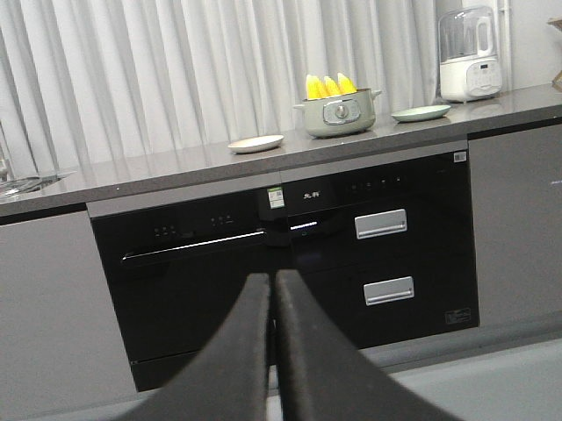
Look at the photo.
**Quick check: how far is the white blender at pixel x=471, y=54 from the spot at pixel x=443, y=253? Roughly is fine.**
3 feet

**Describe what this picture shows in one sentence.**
A kitchen counter with built-in appliances beneath it holds two plates, a pot with yellow items sticking out of it and a blender, with a dark gripper in the foreground.

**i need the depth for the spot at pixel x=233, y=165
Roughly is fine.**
4 feet

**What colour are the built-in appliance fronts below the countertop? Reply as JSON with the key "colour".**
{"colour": "black"}

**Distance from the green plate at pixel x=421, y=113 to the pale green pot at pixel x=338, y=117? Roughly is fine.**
1 foot

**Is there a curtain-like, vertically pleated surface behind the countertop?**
Yes, a pale, vertically pleated surface runs behind the countertop.

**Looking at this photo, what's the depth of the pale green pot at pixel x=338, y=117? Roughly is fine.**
5 feet

